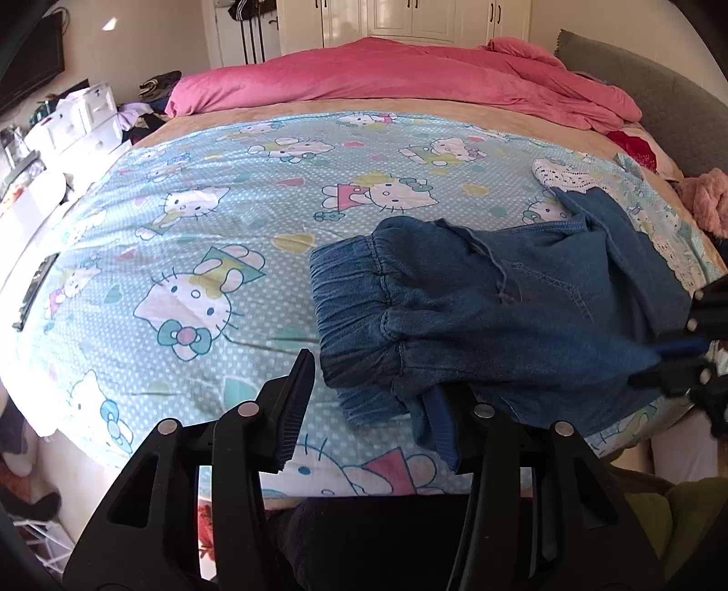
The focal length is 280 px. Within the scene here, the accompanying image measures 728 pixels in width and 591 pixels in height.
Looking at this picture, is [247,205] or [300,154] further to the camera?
[300,154]

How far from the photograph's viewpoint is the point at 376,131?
0.417 m

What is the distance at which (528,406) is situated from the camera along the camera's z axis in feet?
0.389

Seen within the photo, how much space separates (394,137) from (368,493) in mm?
453

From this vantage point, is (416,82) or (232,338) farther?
(416,82)

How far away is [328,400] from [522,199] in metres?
0.310

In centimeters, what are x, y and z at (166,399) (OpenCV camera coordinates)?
(-13.6, 7.6, 14.7)

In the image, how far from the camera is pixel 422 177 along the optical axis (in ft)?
1.046

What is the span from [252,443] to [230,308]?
0.144m

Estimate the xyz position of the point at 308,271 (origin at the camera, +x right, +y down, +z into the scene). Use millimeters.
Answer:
(-43, -14, 217)

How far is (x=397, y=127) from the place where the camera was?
429 mm

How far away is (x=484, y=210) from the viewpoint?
275 mm

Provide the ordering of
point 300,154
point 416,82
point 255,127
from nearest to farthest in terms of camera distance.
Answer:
point 300,154
point 255,127
point 416,82

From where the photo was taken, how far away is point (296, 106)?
1.816 feet

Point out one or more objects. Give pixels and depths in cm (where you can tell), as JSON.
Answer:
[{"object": "pants", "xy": [500, 318], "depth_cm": 11.6}, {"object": "cartoon-cat sheet", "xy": [204, 254], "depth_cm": 22.5}, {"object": "dark remote", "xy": [33, 291]}, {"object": "elastic waistband", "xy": [350, 296], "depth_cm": 13.3}, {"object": "pink duvet", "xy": [409, 77], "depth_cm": 58.5}]

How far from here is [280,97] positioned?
59.1 cm

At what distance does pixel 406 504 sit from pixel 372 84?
80.3cm

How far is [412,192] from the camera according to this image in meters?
0.293
